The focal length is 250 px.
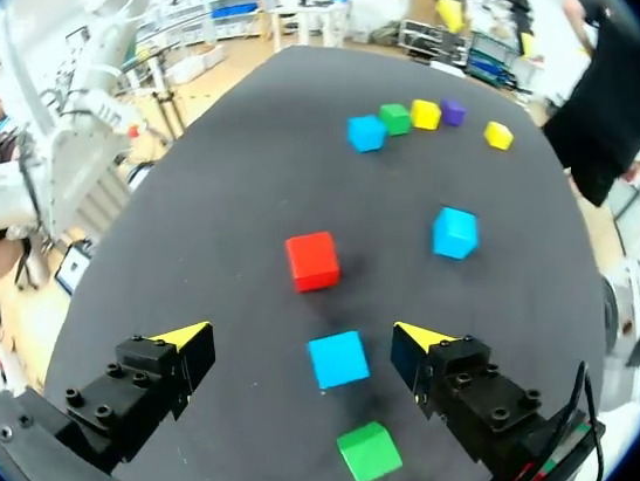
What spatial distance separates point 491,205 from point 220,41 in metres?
5.105

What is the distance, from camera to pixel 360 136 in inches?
9.91

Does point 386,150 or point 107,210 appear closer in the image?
point 386,150

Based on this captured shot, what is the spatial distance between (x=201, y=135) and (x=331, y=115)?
0.593ft

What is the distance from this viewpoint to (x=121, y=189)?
1.422 ft

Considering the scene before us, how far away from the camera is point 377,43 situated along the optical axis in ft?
9.475

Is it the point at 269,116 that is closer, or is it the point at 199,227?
the point at 199,227

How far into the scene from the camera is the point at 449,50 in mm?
1599

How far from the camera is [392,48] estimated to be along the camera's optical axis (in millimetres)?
2763

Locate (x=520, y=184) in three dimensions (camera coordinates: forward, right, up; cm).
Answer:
(26.2, 28.8, 8.0)

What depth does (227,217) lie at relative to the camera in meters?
0.218

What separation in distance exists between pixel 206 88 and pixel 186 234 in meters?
2.574

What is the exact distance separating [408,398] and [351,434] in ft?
0.158

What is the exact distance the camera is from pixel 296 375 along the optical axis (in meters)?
0.152

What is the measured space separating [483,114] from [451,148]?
202mm

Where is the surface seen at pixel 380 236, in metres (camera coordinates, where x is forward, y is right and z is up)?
(0.211, 0.053, 0.003)

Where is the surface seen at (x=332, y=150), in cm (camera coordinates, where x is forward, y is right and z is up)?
(26.9, 1.5, 10.3)

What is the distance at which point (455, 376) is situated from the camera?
5.8 cm

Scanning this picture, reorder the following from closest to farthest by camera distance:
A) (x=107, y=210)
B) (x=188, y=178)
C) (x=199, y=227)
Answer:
(x=199, y=227), (x=188, y=178), (x=107, y=210)

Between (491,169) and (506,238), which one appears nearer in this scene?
(506,238)

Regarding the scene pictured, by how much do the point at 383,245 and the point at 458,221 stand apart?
0.069 meters

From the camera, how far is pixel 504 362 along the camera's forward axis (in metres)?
0.149

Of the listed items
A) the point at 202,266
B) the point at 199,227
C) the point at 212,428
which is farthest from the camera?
the point at 199,227
